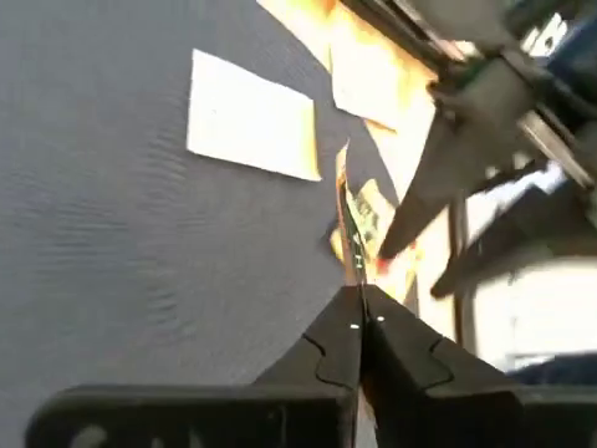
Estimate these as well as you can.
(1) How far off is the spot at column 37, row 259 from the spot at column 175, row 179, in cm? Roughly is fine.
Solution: 7 centimetres
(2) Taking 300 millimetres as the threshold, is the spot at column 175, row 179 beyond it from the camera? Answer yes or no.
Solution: no
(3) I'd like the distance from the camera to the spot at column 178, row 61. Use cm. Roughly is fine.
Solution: 23 centimetres
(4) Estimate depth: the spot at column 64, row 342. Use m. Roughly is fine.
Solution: 0.17 metres
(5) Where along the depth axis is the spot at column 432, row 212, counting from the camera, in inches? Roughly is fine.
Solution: 7 inches
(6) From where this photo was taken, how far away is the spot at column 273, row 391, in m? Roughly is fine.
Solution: 0.03 metres
